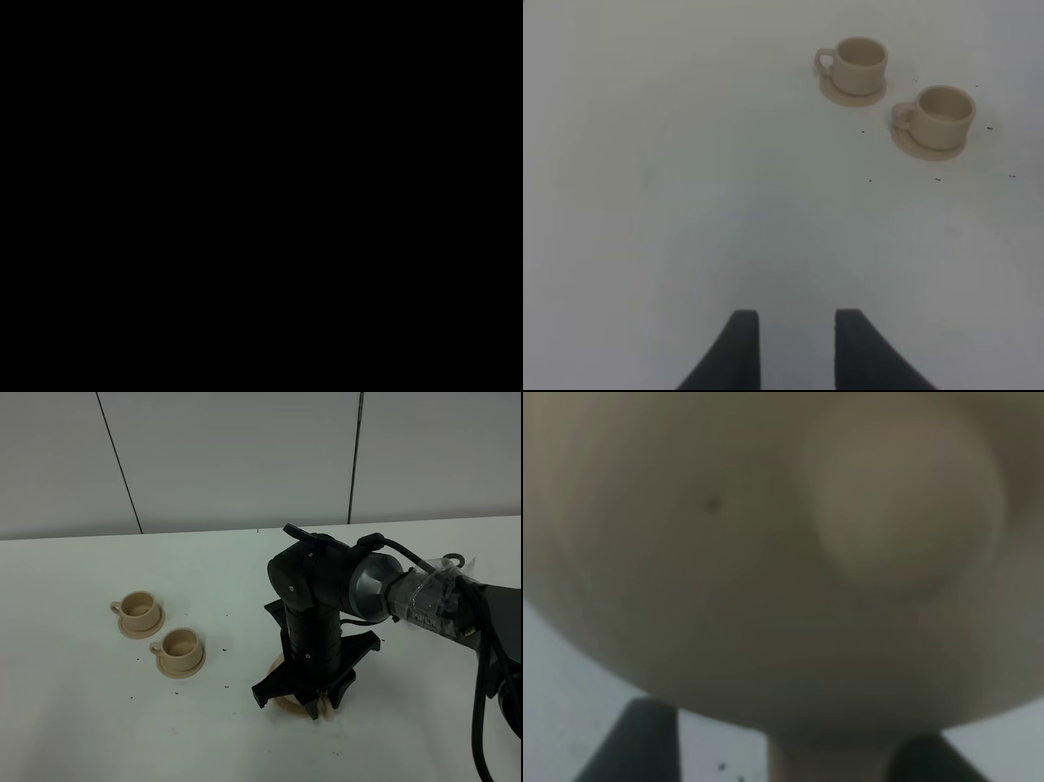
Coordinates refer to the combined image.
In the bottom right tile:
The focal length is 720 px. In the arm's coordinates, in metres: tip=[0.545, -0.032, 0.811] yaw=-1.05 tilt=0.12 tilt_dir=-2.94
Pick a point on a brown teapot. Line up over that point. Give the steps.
Brown teapot: pixel (699, 422)
Spot straight below the gripper: (753, 598)
Error right in the picture ≈ -0.009 m
Error up in the picture ≈ 0.061 m
Picture right, in the arm's axes = (cos(yaw), sin(yaw)) = (cos(-1.05), sin(-1.05)) = (0.498, -0.867)
Picture up, in the arm's axes = (-sin(yaw), cos(yaw)) = (0.867, 0.498)
Move = error right × picture right + error up × picture up = -0.009 × (0.498, -0.867) + 0.061 × (0.867, 0.498) = (0.048, 0.038) m
Target = tip + move = (0.545, -0.032) + (0.048, 0.038) = (0.593, 0.006) m
Length of the move = √(0.048² + 0.038²) = 0.061 m
Lined up to begin with (within 0.02 m)? 0.061 ≥ 0.02, so no
